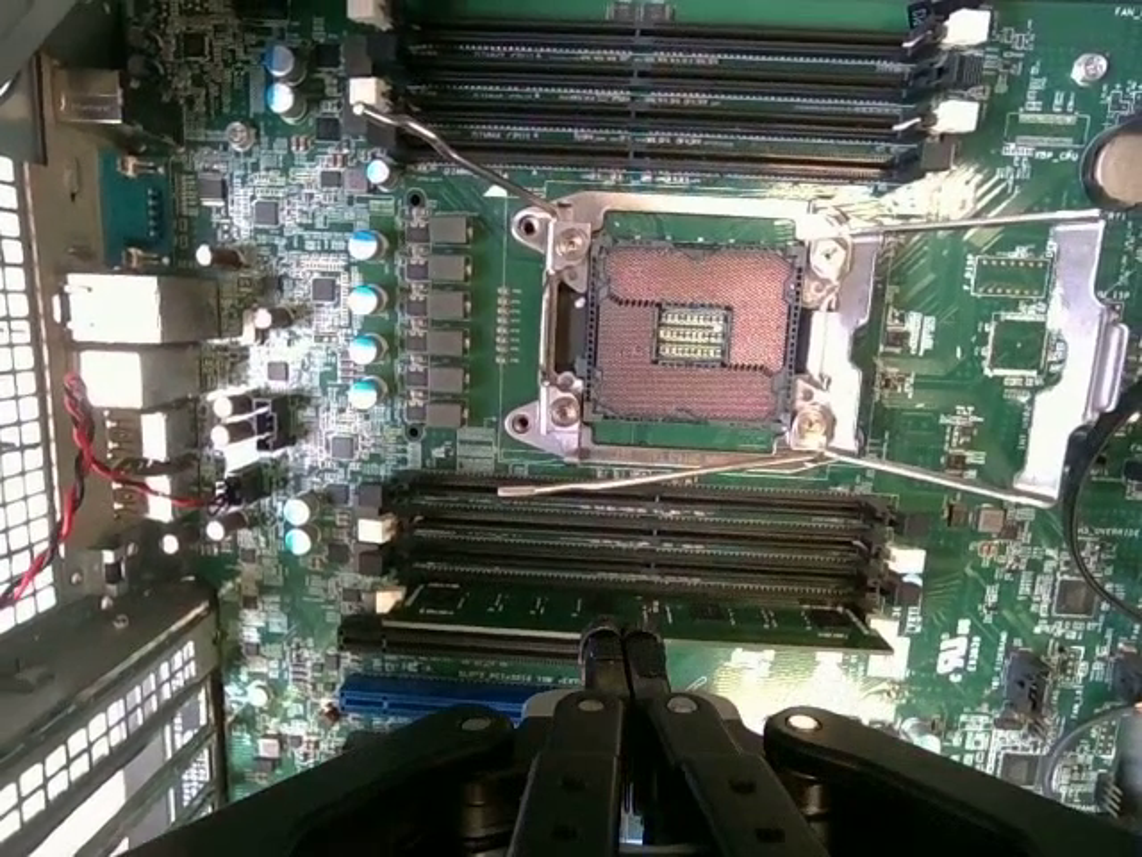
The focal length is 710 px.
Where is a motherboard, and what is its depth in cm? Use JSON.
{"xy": [707, 322], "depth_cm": 19.8}
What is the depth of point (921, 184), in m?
0.19
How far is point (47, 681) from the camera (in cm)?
16.7
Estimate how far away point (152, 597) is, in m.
0.21
